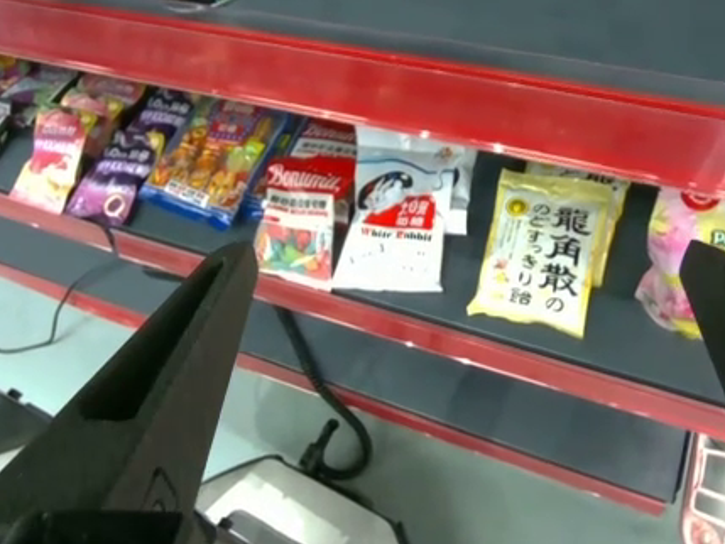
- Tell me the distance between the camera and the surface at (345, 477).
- 109.9 centimetres
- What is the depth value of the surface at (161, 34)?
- 32.4 centimetres
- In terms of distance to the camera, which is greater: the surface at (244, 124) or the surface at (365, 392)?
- The surface at (365, 392)
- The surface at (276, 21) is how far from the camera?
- 29.0 centimetres
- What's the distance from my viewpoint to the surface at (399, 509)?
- 107.3 centimetres
